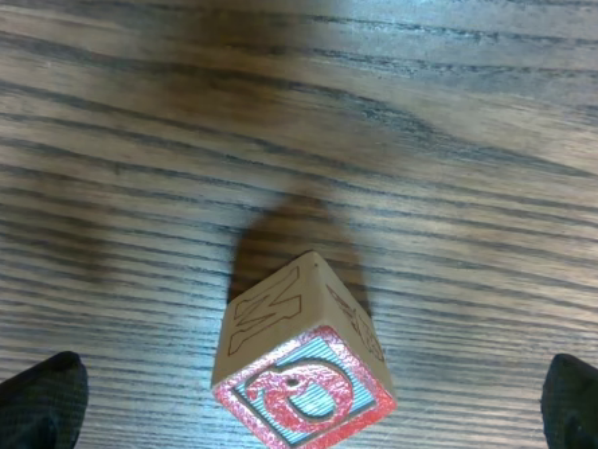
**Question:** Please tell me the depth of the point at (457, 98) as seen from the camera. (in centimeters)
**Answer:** 9.7 cm

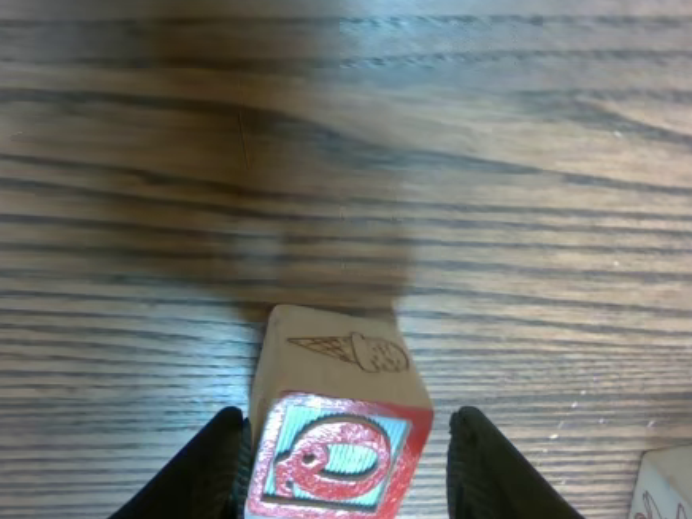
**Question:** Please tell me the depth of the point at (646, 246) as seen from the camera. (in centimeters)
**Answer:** 12.0 cm

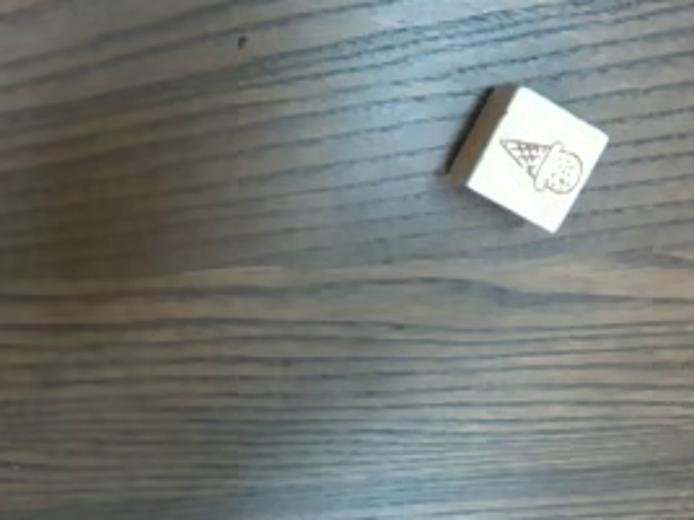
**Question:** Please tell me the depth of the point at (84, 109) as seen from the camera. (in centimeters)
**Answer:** 24.8 cm

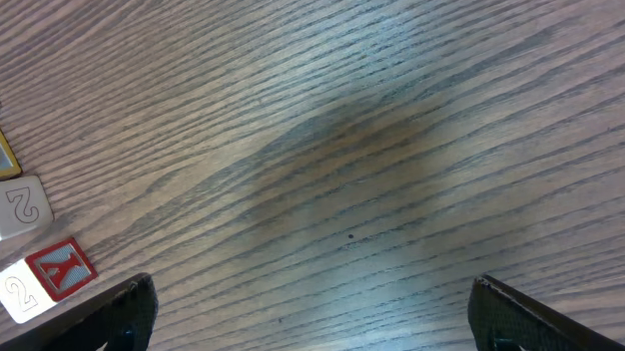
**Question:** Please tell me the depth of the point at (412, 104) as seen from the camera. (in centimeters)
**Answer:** 14.9 cm

